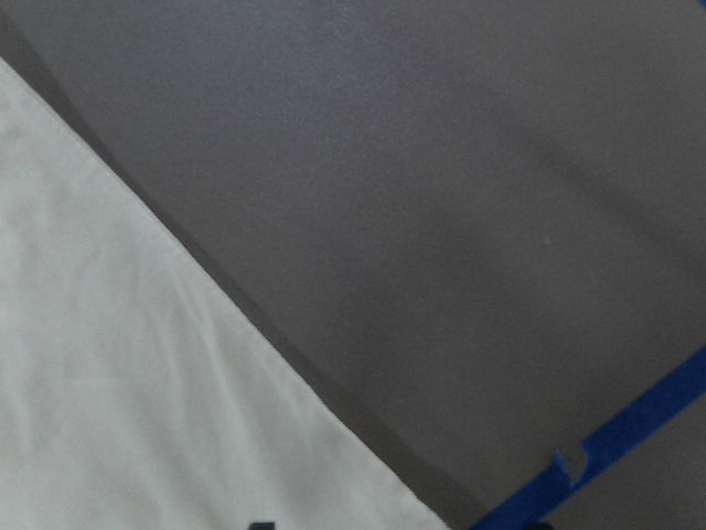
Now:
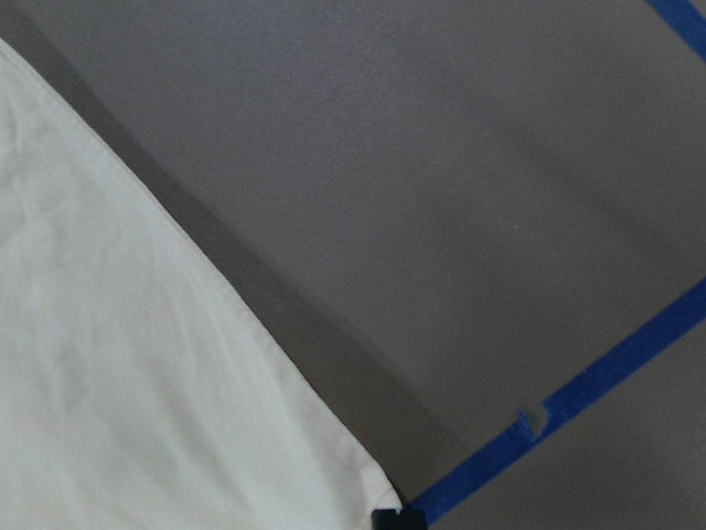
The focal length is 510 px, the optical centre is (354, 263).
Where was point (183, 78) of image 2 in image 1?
[172, 77]
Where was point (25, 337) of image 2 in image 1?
out of view
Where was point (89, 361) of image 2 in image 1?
[62, 394]
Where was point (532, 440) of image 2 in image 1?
[570, 485]
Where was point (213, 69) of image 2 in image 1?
[205, 66]
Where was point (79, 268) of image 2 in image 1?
[52, 288]
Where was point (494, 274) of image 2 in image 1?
[523, 295]
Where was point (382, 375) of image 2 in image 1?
[396, 411]
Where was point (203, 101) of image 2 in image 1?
[194, 101]
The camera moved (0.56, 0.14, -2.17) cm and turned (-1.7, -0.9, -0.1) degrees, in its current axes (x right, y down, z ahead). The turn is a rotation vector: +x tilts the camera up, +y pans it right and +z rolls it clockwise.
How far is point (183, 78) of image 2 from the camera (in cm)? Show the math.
Same point in image 1: (172, 77)
Lens distortion: small
Without the rotation = (172, 77) rotated by (1.7, 0.9, 0.1) degrees = (179, 60)
Disparity in y = 60 - 78 = -18 px
Pixels from centre = 60 - 263 = -203 px
Depth = (focal length * move down - pixels from centre * move ahead) / disparity = (510 * 0.14 - (-203) * (-2.17)) / (-18) = (71.4 - 440.51) / (-18) = -369.11 / (-18) = 20.5 cm
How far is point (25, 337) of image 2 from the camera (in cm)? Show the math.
Same point in image 1: out of view, so can't triangulate
Depth by eye ≈ 20.7 cm
